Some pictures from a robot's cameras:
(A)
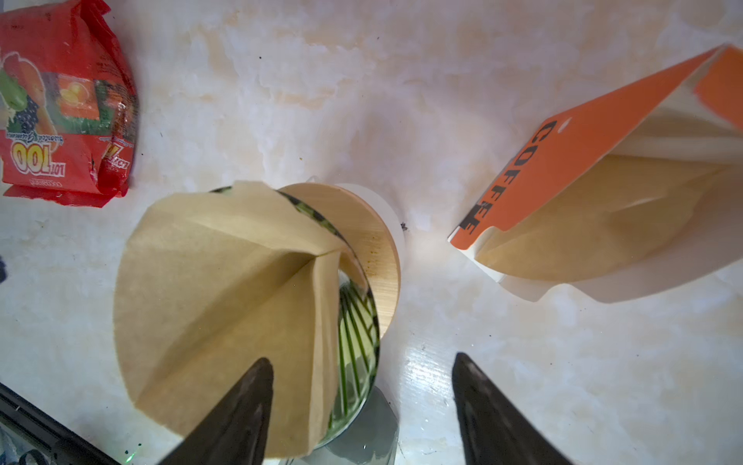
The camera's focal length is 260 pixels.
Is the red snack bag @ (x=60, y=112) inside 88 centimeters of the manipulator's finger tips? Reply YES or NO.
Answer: YES
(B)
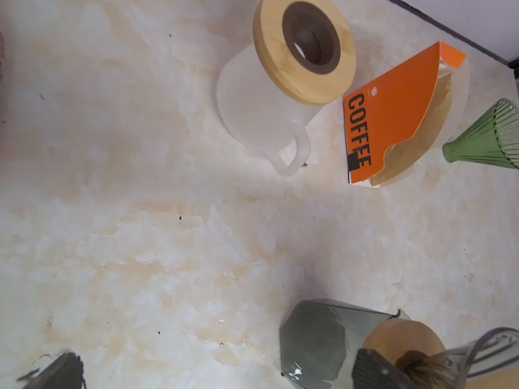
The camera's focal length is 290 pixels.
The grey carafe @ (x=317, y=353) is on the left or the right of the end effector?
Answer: Right, I think.
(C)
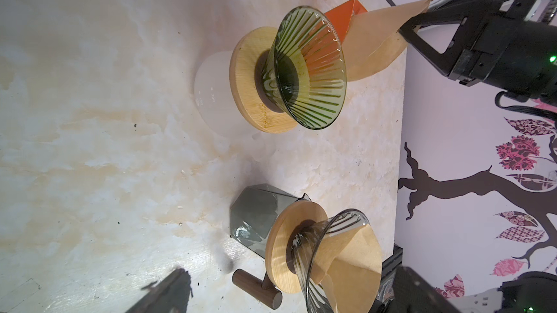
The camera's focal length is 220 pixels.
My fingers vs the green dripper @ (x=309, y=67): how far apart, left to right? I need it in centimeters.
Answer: Roughly 2.3 centimeters to the right.
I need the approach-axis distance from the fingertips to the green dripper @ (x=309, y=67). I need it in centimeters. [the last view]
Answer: 18.9 centimeters or so.
